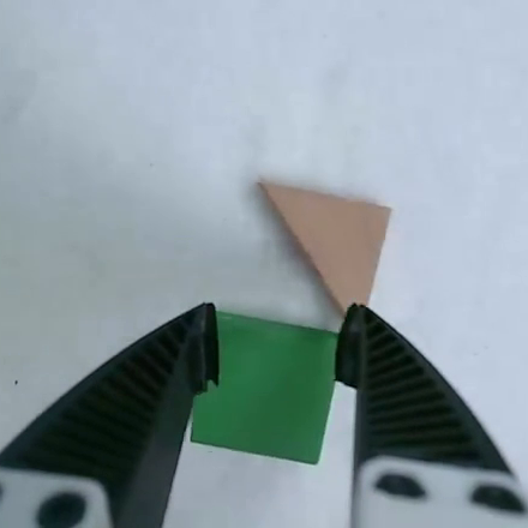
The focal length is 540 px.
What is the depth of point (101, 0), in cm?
13.5
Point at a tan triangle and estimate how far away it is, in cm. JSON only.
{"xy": [334, 234], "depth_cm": 13.9}
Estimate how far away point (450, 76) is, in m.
0.136
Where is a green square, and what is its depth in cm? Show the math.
Position in the image: (262, 384)
Opposite edges: (253, 454), (277, 322)
Size in the image = √((277 − 253)² + (454 − 322)²) = 134 px
True size ≈ 3.8 cm
Distance = focal length × true size ÷ size in the image = 540 × 3.8 ÷ 134 = 15.3 cm
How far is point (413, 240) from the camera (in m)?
0.144
